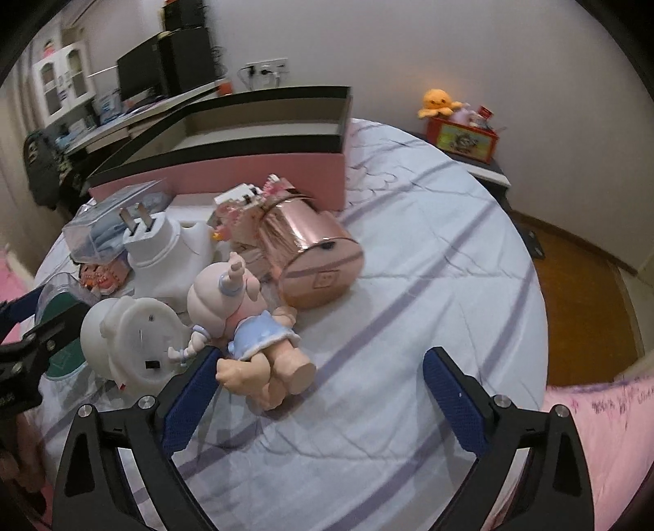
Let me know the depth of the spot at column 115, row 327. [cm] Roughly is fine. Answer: 7 cm.
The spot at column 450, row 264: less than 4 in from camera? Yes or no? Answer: No.
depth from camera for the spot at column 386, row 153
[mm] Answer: 241 mm.
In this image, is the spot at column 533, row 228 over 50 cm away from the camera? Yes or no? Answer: Yes.
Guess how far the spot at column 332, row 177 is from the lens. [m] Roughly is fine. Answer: 0.16 m.
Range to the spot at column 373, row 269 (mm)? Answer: 145 mm.
